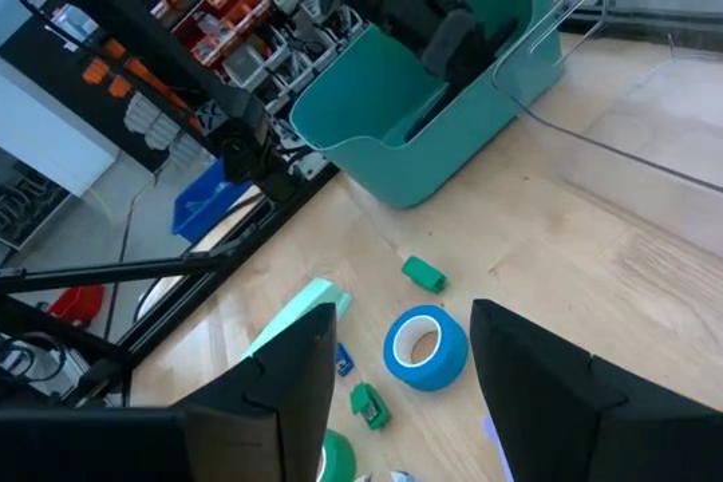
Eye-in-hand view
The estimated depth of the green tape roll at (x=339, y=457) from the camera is 12.7 inches.
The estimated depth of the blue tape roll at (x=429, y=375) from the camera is 12.3 inches.
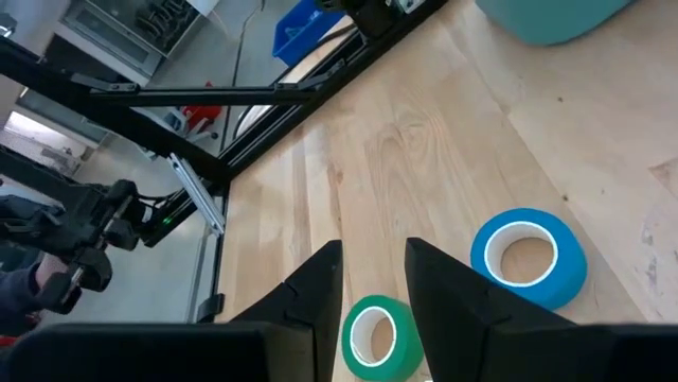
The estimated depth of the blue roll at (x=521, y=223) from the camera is 8.7 inches.
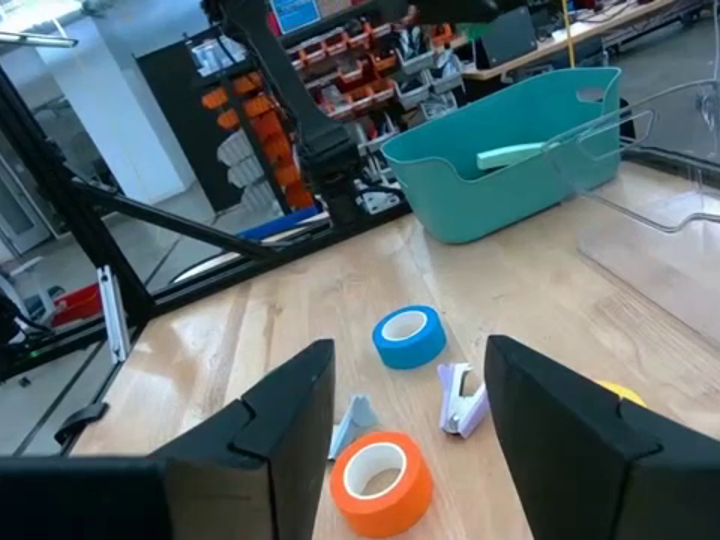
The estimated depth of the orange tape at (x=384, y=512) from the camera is 11.1 inches.
